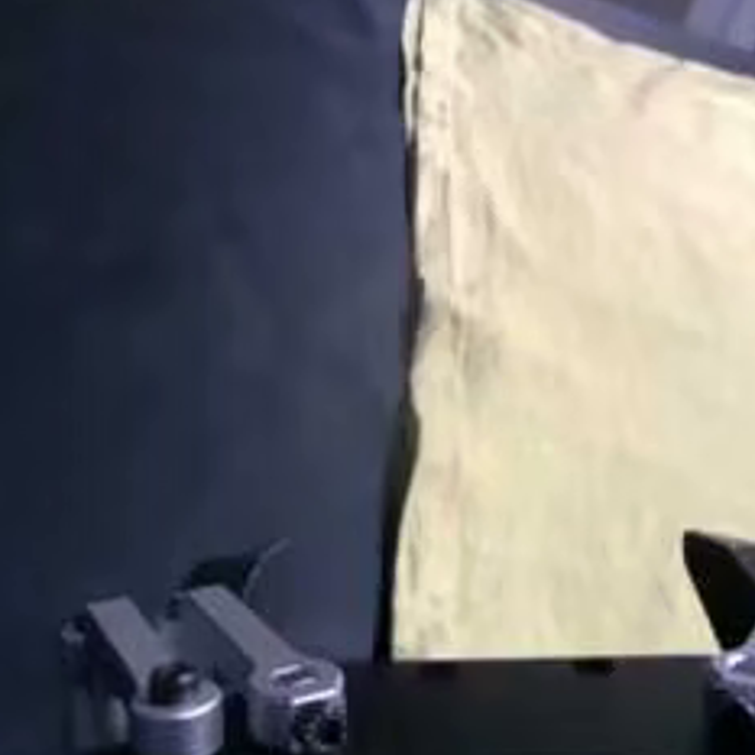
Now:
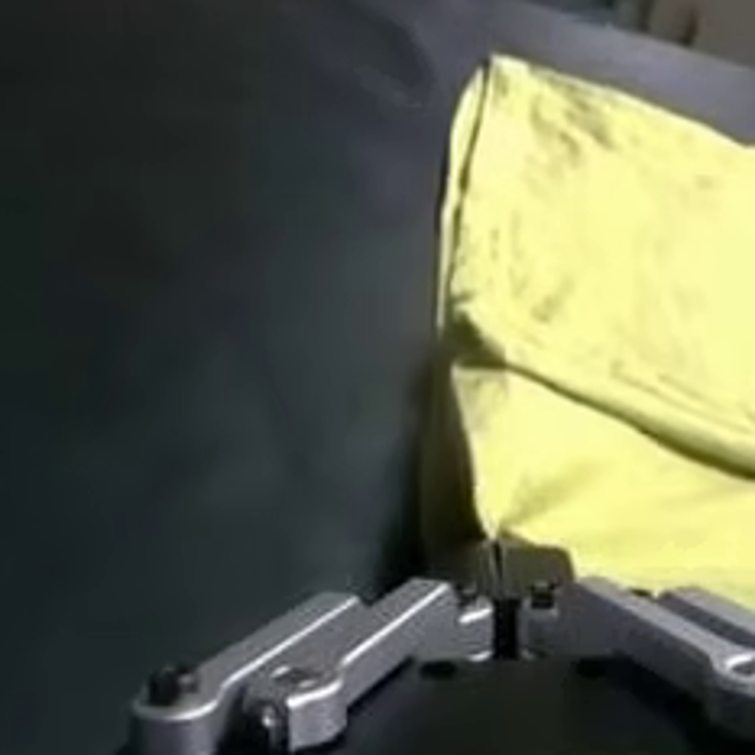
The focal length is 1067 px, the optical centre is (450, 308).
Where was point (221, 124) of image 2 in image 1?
[208, 69]
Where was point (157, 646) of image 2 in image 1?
[204, 448]
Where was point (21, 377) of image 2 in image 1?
[88, 271]
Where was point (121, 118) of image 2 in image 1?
[129, 64]
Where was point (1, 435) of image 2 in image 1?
[82, 312]
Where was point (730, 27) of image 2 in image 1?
out of view
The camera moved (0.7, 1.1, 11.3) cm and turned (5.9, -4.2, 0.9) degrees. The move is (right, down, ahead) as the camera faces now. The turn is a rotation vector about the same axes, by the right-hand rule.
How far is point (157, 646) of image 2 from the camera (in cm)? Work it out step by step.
In image 1: (204, 448)
Lens distortion: small
With the camera's turn undone = (204, 448) rotated by (-5.9, 4.2, -0.9) degrees = (284, 562)
Disparity in x = 284 - 157 = 127 px
Pixels from centre = 284 - 450 = -166 px
Depth = (focal length * move right - pixels from centre * move ahead) / disparity = (1067 * 0.7 - (-166) * 11.3) / 127 = (746.9 - (-1875.8)) / 127 = 2622.7 / 127 = 20.7 cm
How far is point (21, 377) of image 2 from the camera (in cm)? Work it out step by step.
In image 1: (88, 271)
Lens distortion: small
With the camera's turn undone = (88, 271) rotated by (-5.9, 4.2, -0.9) degrees = (173, 386)
Disparity in x = 173 - 21 = 152 px
Pixels from centre = 173 - 450 = -277 px
Depth = (focal length * move right - pixels from centre * move ahead) / disparity = (1067 * 0.7 - (-277) * 11.3) / 152 = (746.9 - (-3130.1)) / 152 = 3877 / 152 = 25.5 cm
